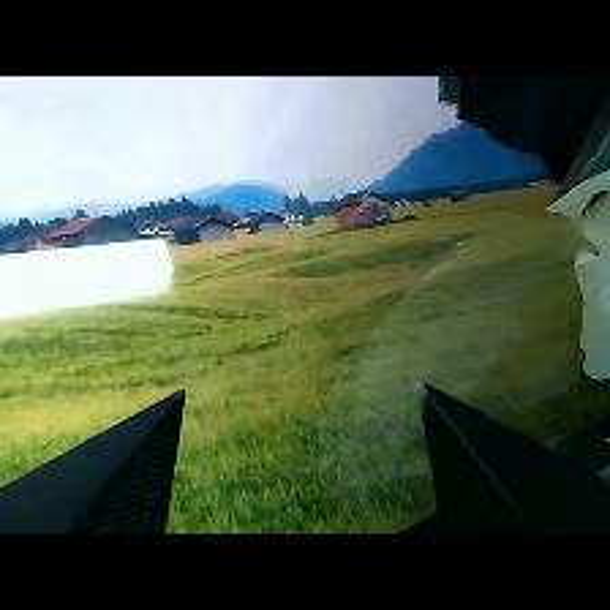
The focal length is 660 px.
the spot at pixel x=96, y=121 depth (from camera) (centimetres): 63
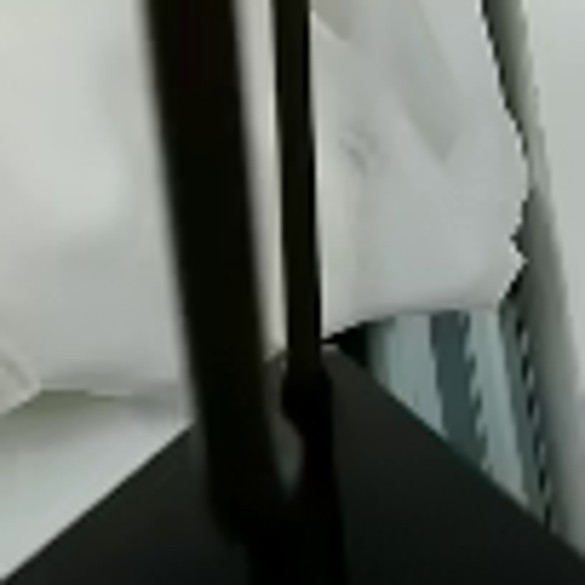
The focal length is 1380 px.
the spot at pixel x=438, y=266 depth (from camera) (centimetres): 27
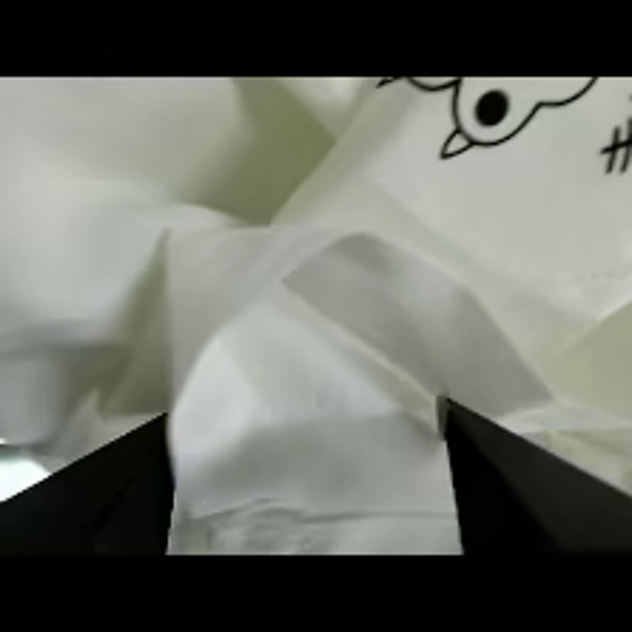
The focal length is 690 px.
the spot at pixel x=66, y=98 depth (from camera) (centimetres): 13
